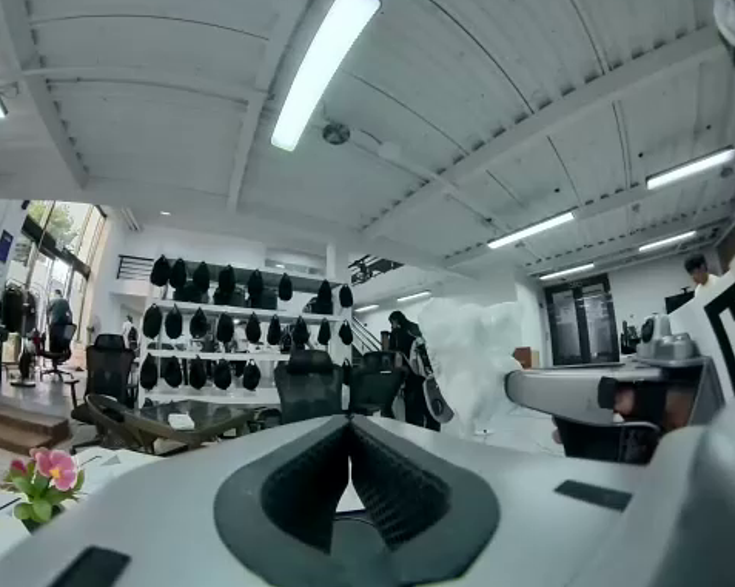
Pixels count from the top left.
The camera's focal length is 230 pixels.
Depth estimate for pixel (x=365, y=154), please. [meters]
approx. 2.04 metres

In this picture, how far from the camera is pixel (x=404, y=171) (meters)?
approx. 2.29 metres

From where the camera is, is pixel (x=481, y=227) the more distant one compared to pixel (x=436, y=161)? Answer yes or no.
yes

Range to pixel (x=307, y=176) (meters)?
approx. 2.27 metres

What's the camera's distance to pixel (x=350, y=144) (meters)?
approx. 1.91 metres

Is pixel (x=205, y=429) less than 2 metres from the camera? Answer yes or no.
yes

